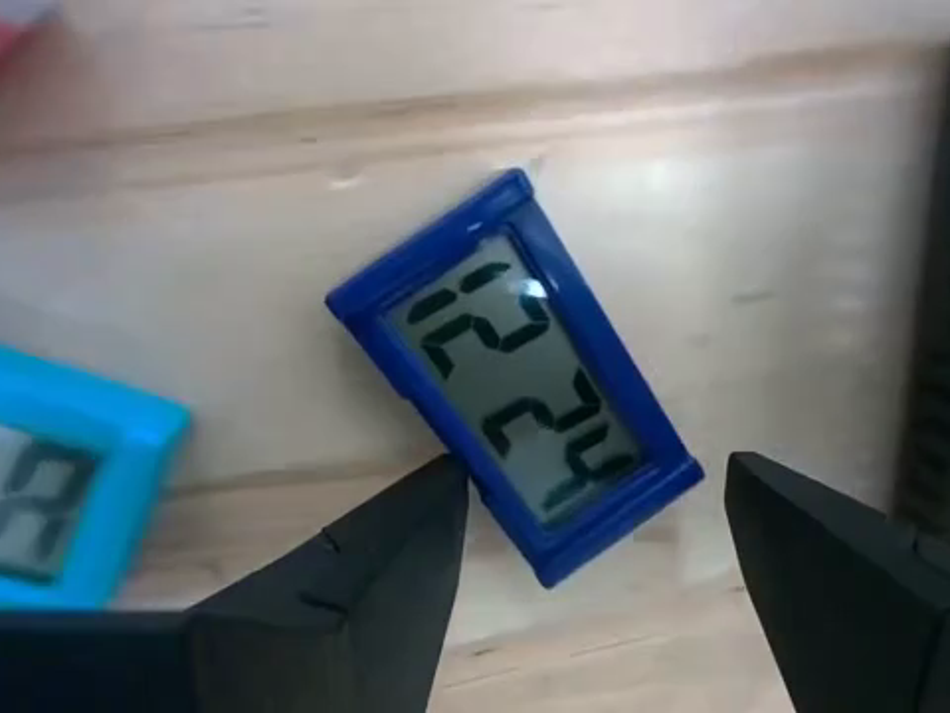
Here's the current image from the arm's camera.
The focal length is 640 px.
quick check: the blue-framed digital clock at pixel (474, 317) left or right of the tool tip Left, I think.
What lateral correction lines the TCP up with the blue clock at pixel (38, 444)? About 3.2 in left, I think.
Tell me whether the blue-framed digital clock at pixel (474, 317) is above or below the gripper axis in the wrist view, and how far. 1.1 in up relative to the gripper axis.
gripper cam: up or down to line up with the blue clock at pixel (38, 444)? Camera frame says up.
